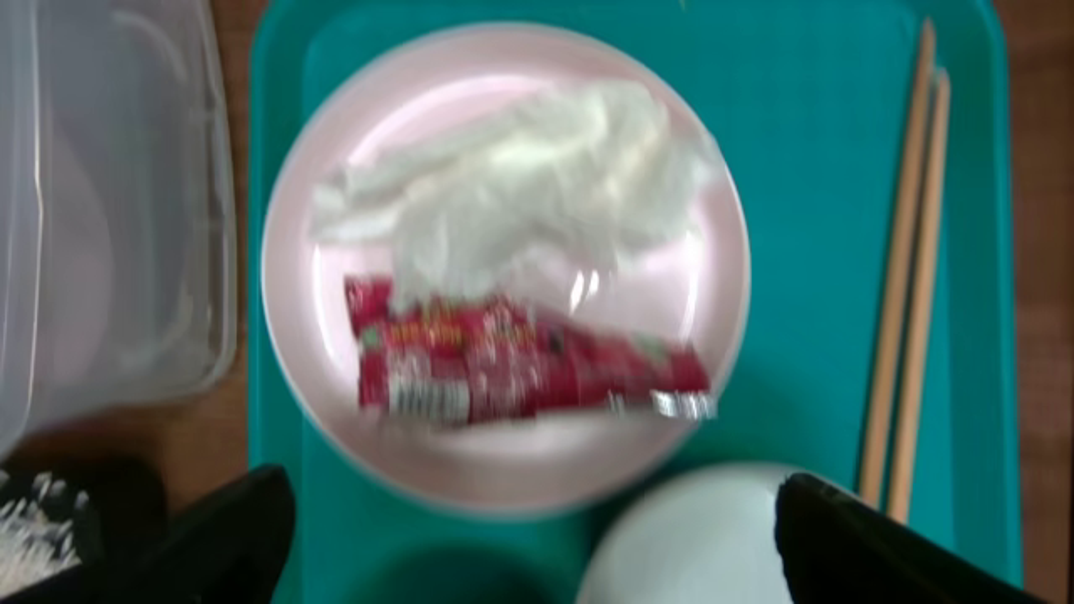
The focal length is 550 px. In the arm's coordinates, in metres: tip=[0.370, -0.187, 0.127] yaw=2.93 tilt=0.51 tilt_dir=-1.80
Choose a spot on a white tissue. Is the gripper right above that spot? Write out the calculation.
White tissue: pixel (568, 175)
Spot straight below the gripper: (531, 407)
Offset right in the picture ≈ 0.014 m
Offset up in the picture ≈ 0.093 m
Picture right, in the arm's axes = (cos(yaw), sin(yaw)) = (cos(2.93), sin(2.93)) = (-0.978, 0.210)
Picture up, in the arm's axes = (-sin(yaw), cos(yaw)) = (-0.210, -0.978)
Move = offset right × picture right + offset up × picture up = 0.014 × (-0.978, 0.210) + 0.093 × (-0.210, -0.978) = (-0.033, -0.088) m
Goal = tip + move = (0.370, -0.187) + (-0.033, -0.088) = (0.337, -0.275) m
Distance to move = √((-0.033)² + (-0.088)²) = 0.094 m
Lined up (within 0.02 m)? 0.094 ≥ 0.02, so no
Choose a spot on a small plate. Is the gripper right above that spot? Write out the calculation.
Small plate: pixel (534, 467)
Spot straight below the gripper: (531, 407)
Offset right in the picture ≈ 0.001 m
Offset up in the picture ≈ -0.025 m
Picture right, in the arm's axes = (cos(yaw), sin(yaw)) = (cos(2.93), sin(2.93)) = (-0.978, 0.210)
Picture up, in the arm's axes = (-sin(yaw), cos(yaw)) = (-0.210, -0.978)
Move = offset right × picture right + offset up × picture up = 0.001 × (-0.978, 0.210) + (-0.025) × (-0.210, -0.978) = (0.004, 0.025) m
Goal = tip + move = (0.370, -0.187) + (0.004, 0.025) = (0.374, -0.162) m
Distance to move = √(0.004² + 0.025²) = 0.025 m
Lined up (within 0.02 m)? 0.025 ≥ 0.02, so no
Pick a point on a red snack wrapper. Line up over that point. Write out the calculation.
Red snack wrapper: pixel (482, 361)
Spot straight below the gripper: (531, 407)
Offset right in the picture ≈ -0.019 m
Offset up in the picture ≈ 0.017 m
Picture right, in the arm's axes = (cos(yaw), sin(yaw)) = (cos(2.93), sin(2.93)) = (-0.978, 0.210)
Picture up, in the arm's axes = (-sin(yaw), cos(yaw)) = (-0.210, -0.978)
Move = offset right × picture right + offset up × picture up = -0.019 × (-0.978, 0.210) + 0.017 × (-0.210, -0.978) = (0.015, -0.021) m
Goal = tip + move = (0.370, -0.187) + (0.015, -0.021) = (0.385, -0.208) m
Distance to move = √(0.015² + (-0.021)²) = 0.026 m
Lined up already (within 0.02 m)? 0.026 ≥ 0.02, so no
